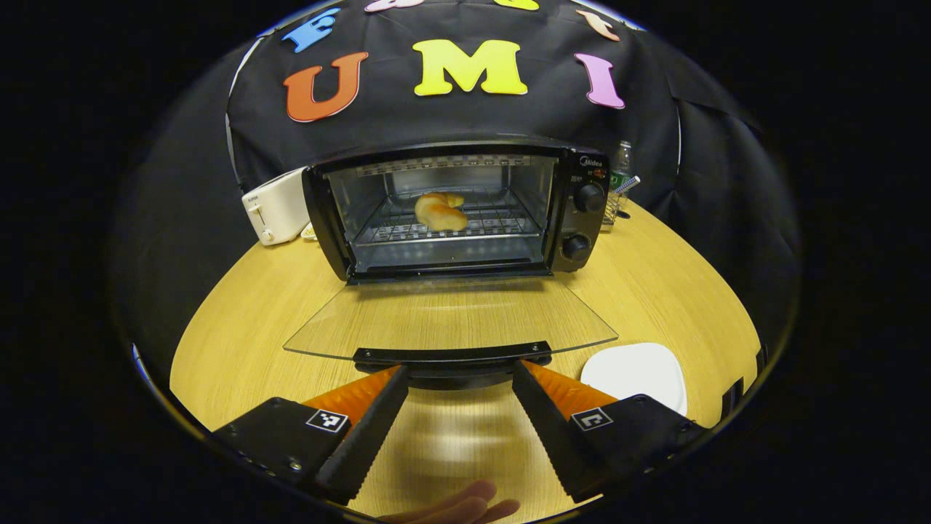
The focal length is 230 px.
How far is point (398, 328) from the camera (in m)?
0.240
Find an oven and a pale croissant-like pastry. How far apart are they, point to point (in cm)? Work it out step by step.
Oven: pixel (525, 246), depth ≈ 28.7 cm
Pale croissant-like pastry: pixel (438, 213), depth ≈ 27.6 cm
Gap across the image ≈ 11.8 cm
Depth gap = 28.7 − 27.6 = 1.1 cm
Total distance = √(gap across the image² + depth gap²) = √(11.8² + 1.1²) = 11.9 cm
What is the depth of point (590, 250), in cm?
24.2
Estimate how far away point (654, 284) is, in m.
0.262
